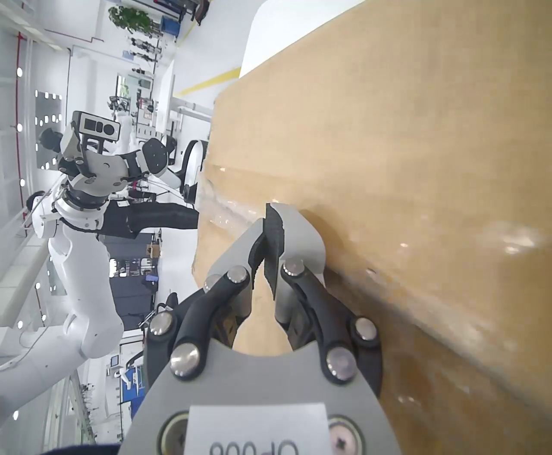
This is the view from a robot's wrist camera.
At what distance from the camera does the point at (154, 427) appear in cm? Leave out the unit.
4.3
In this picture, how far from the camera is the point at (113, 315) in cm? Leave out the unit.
43.3
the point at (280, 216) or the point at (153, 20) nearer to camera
point at (280, 216)
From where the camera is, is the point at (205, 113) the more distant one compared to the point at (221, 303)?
yes
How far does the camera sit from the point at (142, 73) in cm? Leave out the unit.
552.7
